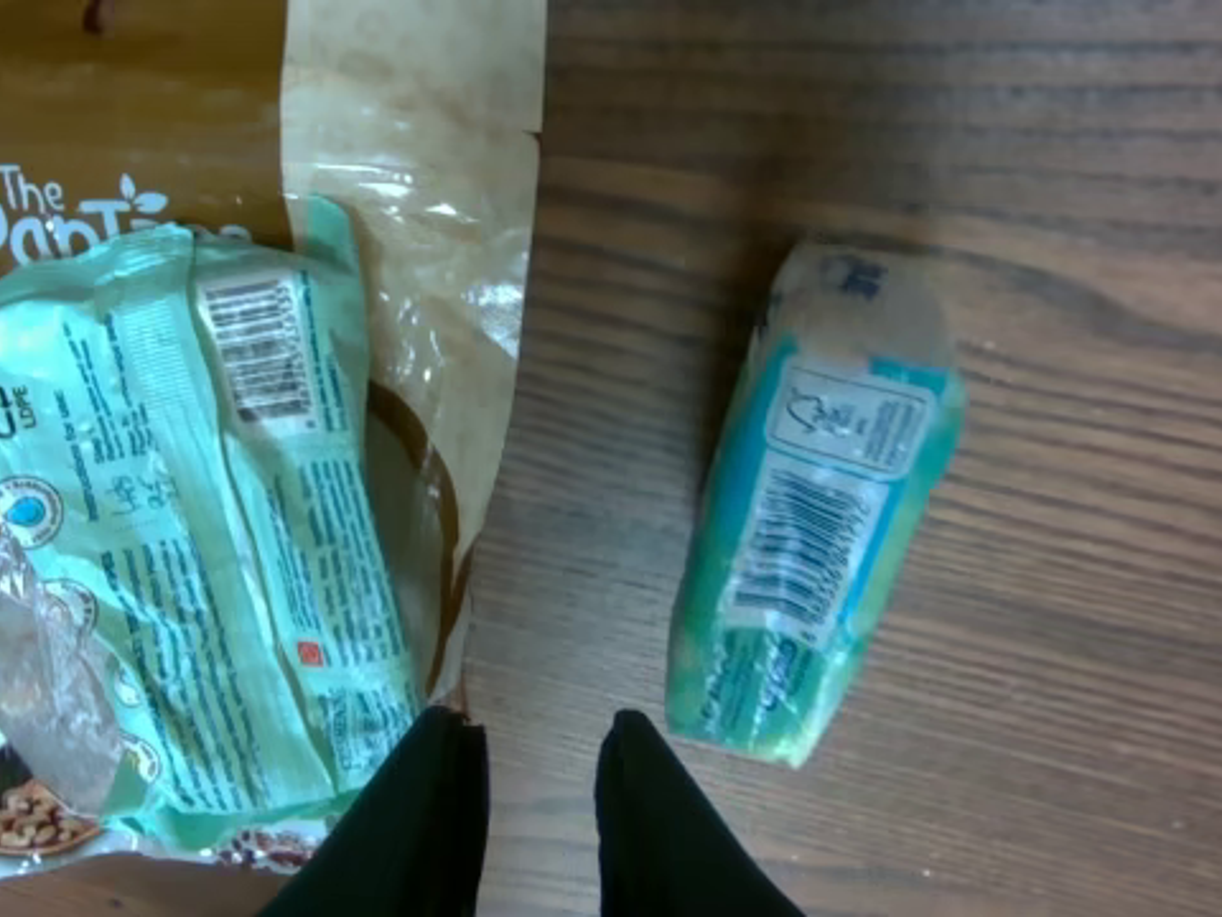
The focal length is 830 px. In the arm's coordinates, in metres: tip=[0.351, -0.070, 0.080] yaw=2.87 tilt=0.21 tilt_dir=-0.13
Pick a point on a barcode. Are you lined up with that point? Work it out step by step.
Barcode: at (253, 306)
Where the gripper would land: (608, 432)
Gap right in the image ≈ -0.059 m
Gap up in the image ≈ 0.031 m
Image right, in the arm's axes = (cos(yaw), sin(yaw)) = (cos(2.87), sin(2.87)) = (-0.963, 0.268)
Image up, in the arm's axes = (-sin(yaw), cos(yaw)) = (-0.268, -0.963)
Move = gap right × image right + gap up × image up = -0.059 × (-0.963, 0.268) + 0.031 × (-0.268, -0.963) = (0.049, -0.046) m
Target = tip + move = (0.351, -0.070) + (0.049, -0.046) = (0.400, -0.116) m
Length of the move = √(0.049² + (-0.046)²) = 0.067 m
Lined up (within 0.02 m)? 0.067 ≥ 0.02, so no
